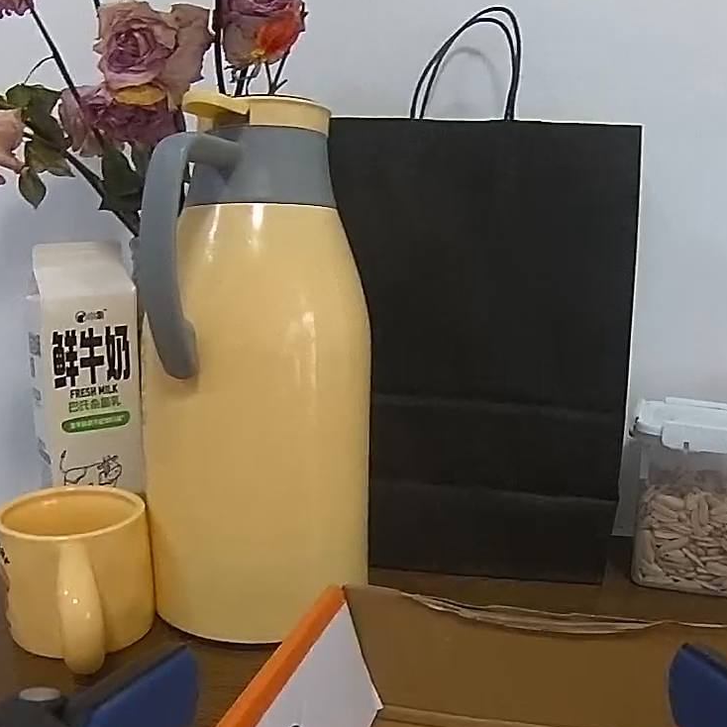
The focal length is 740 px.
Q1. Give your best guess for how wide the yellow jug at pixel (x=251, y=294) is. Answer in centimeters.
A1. about 13.2 centimeters

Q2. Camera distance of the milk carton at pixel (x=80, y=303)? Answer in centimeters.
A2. about 46.6 centimeters

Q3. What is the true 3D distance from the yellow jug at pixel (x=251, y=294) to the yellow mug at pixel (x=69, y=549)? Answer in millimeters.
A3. about 166 millimeters

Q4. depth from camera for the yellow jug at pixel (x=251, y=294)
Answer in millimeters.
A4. about 377 millimeters

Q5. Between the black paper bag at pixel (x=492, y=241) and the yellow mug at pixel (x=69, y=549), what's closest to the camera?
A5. the yellow mug

